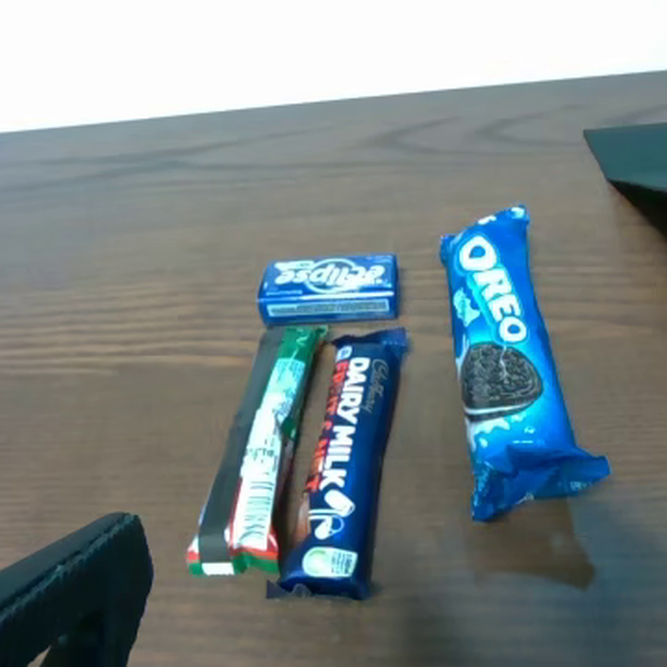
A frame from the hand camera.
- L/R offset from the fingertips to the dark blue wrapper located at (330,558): left: 3.3 cm
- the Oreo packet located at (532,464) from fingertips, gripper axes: right: 4.3 cm, down: 7.3 cm and forward: 11.4 cm
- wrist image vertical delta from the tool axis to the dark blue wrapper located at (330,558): down: 10.2 cm
